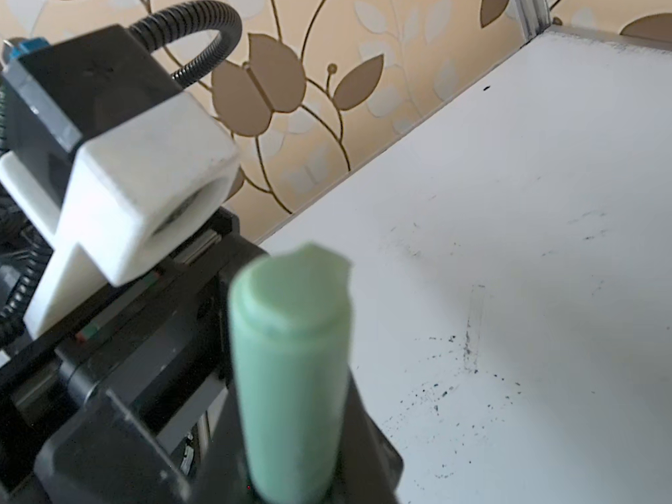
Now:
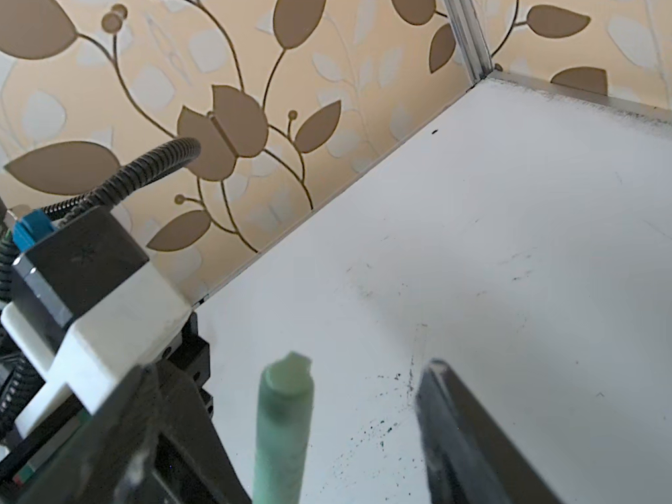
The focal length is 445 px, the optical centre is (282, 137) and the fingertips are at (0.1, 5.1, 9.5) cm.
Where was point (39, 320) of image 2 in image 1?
[42, 165]
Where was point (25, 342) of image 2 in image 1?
[27, 199]
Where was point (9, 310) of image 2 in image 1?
[7, 161]
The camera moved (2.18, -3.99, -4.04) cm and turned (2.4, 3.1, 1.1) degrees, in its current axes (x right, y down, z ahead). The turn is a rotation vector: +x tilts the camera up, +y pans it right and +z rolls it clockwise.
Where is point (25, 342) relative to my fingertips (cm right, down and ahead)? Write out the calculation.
In image 1: (27, 199)
Lens distortion: small, but non-square pixels can throw off triangulation
Depth ~ 13.8 cm
Right of the camera ~ -8.0 cm
Down from the camera ~ 5.9 cm
Offset = (right, down, depth) - fingertips = (-8.0, 5.9, 13.8) - (0.1, 5.1, 9.5) = (-8.1, 0.8, 4.3) cm
Between the fingers? no
